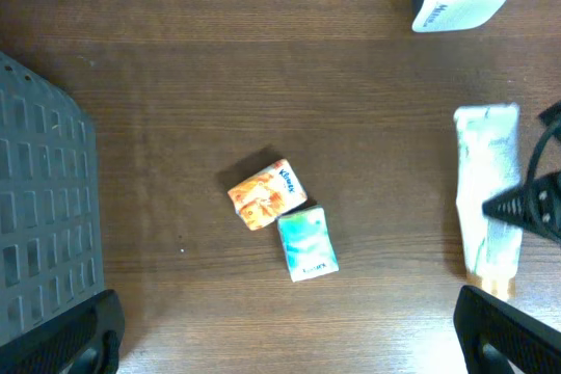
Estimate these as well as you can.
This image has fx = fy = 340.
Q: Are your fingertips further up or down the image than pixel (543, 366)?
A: up
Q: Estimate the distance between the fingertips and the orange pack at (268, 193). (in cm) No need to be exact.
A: approximately 28 centimetres
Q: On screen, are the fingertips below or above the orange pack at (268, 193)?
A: below
